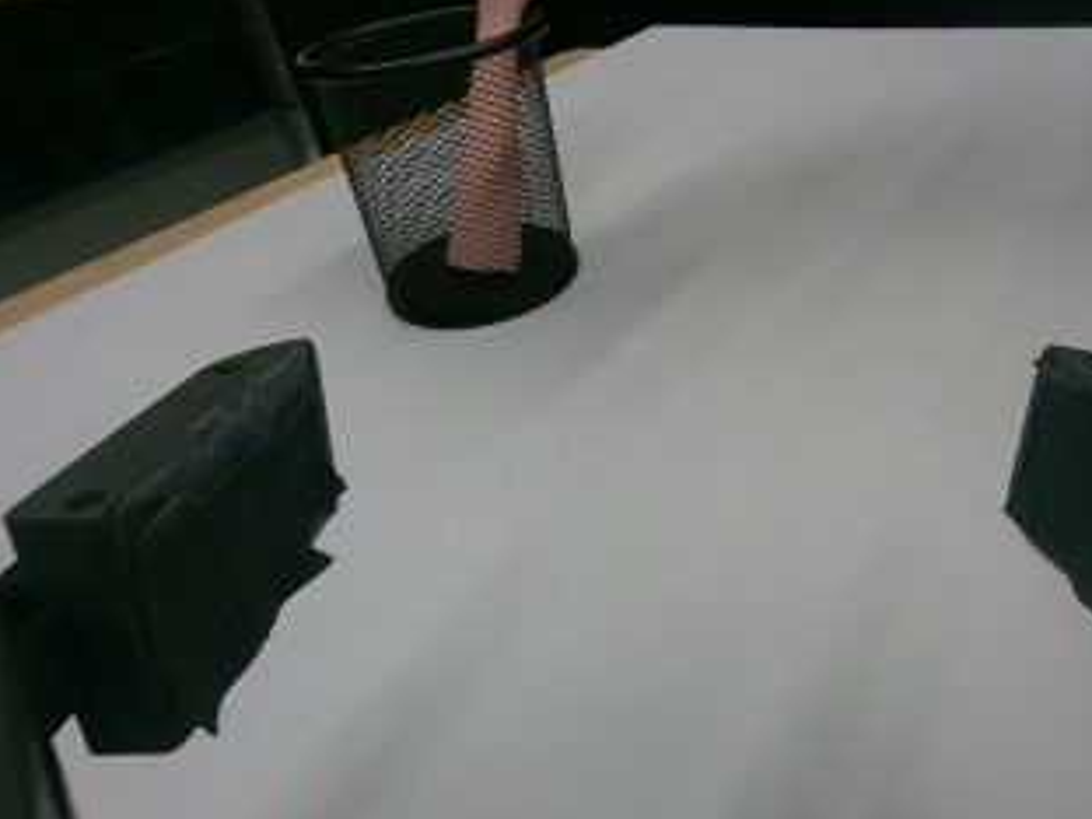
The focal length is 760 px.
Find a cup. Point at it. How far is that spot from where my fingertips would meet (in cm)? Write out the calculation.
Where the fingertips would meet: pixel (687, 420), depth ≈ 11.2 cm
Cup: pixel (442, 159), depth ≈ 26.0 cm
Forward = object depth - fingertip depth = 26.0 - 11.2 = 14.8 cm
Right of the fingertips ≈ -7.1 cm
Down from the fingertips ≈ -8.7 cm
Distance = √(forward² + right² + down²) = √(14.8² + (-7.1)² + (-8.7)²) = 18.6 cm
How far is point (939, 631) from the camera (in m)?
0.166
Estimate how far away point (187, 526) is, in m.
0.071
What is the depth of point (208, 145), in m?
1.684
